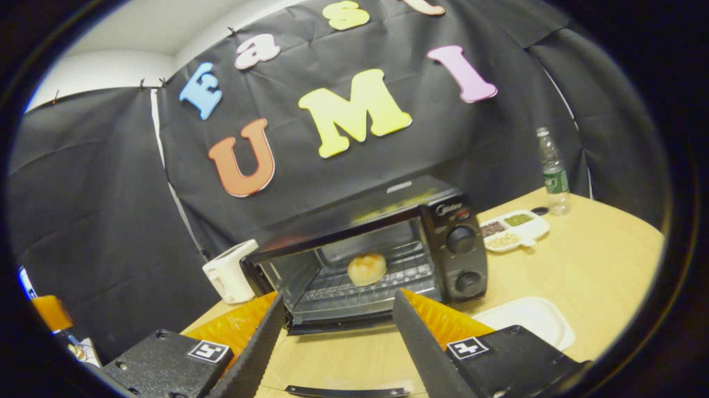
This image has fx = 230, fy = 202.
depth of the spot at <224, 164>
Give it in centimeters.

79.8

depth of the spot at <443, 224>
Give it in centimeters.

24.6

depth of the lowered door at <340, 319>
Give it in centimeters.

30.2

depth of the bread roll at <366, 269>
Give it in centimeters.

37.6

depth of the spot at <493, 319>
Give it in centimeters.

21.0

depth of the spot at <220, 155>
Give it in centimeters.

79.6

